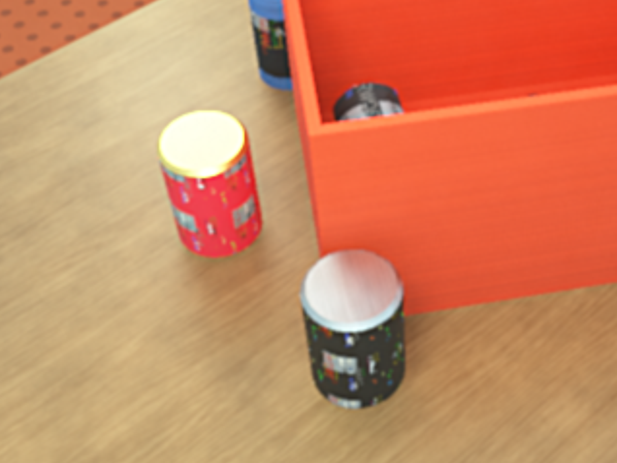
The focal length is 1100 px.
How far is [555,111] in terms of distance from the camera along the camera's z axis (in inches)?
29.32

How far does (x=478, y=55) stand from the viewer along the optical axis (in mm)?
1030

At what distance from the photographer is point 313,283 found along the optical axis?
0.793m

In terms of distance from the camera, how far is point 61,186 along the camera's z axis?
3.385ft

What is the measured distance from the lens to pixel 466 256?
0.854m

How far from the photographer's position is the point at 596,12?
100.6 cm

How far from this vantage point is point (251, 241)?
0.959 metres

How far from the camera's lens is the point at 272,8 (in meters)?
1.018
